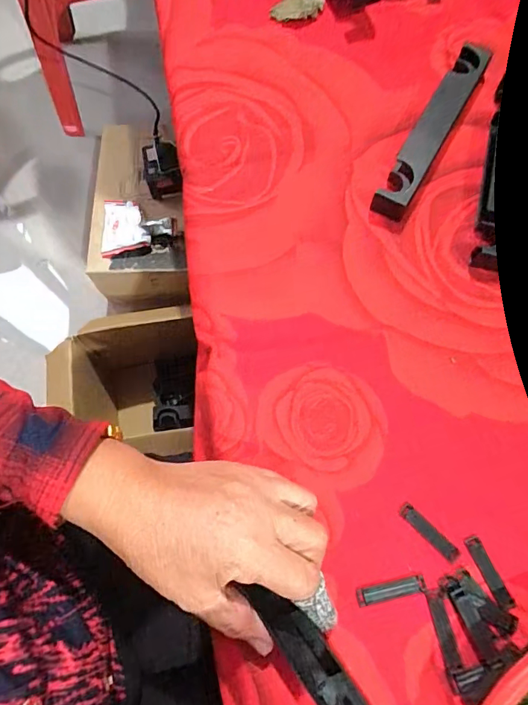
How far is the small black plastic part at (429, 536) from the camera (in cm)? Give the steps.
Edge pixels: (401, 507), (457, 559)
True size ≈ 5.2 cm
Apparent size = √((457 - 401)² + (559 - 507)²) = 76 px
Focal length ≈ 450 px
Distance = focal length × true size / apparent size = 450 × 5.2 / 76 = 30.8 cm
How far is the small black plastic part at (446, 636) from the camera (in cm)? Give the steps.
Edge pixels: (432, 590), (455, 671)
True size ≈ 5.3 cm
Apparent size = √((455 - 432)² + (671 - 590)²) = 84 px
Distance = focal length × true size / apparent size = 450 × 5.3 / 84 = 28.4 cm
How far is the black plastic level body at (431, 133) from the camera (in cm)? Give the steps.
Edge pixels: (480, 46), (382, 217)
True size ≈ 18.5 cm
Apparent size = √((480 - 382)² + (217 - 46)²) = 197 px
Distance = focal length × true size / apparent size = 450 × 18.5 / 197 = 42.3 cm
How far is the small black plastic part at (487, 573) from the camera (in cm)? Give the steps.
Edge pixels: (469, 537), (509, 609)
True size ≈ 5.5 cm
Apparent size = √((509 - 469)² + (609 - 537)²) = 82 px
Distance = focal length × true size / apparent size = 450 × 5.5 / 82 = 30.2 cm
